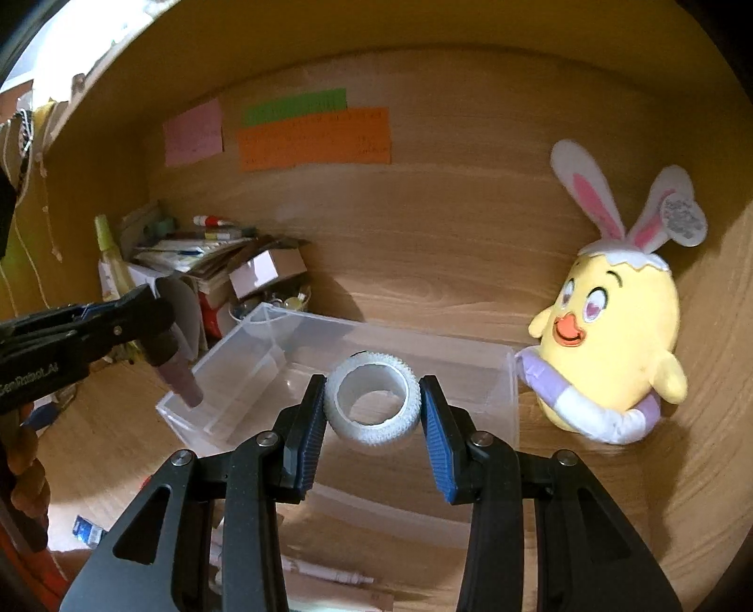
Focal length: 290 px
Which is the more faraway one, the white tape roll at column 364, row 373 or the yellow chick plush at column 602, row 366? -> the yellow chick plush
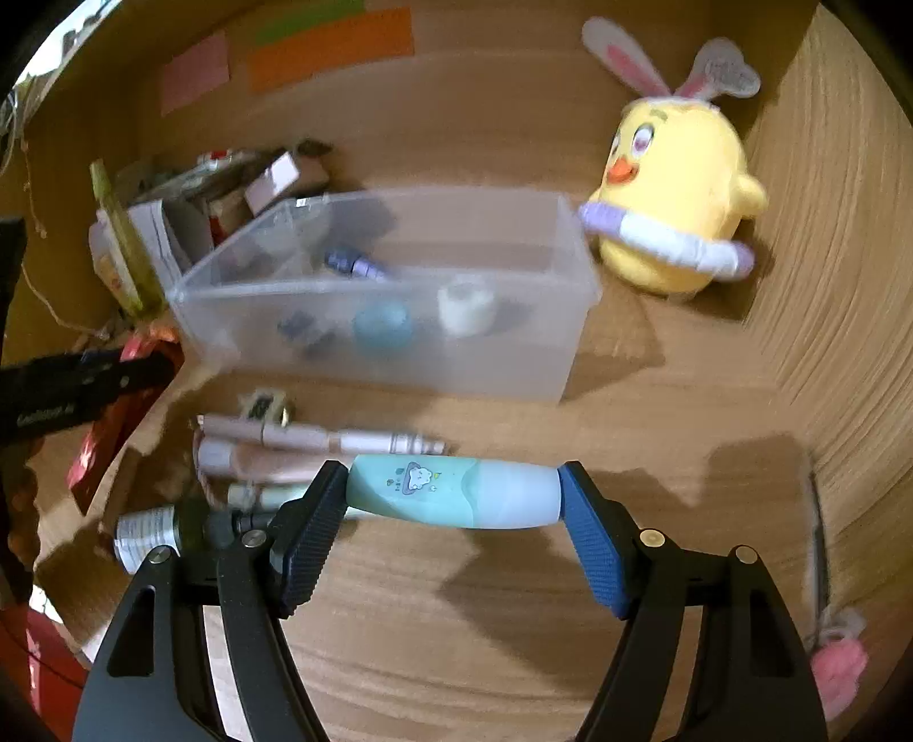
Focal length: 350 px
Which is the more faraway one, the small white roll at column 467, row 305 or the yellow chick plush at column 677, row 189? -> the yellow chick plush
